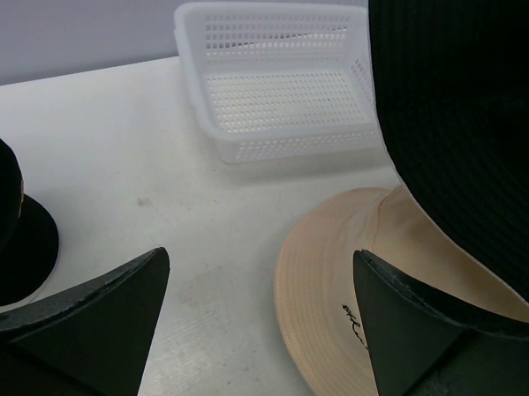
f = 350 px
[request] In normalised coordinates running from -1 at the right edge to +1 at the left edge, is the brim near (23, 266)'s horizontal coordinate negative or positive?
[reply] positive
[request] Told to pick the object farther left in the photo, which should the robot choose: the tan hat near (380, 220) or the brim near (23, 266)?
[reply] the brim
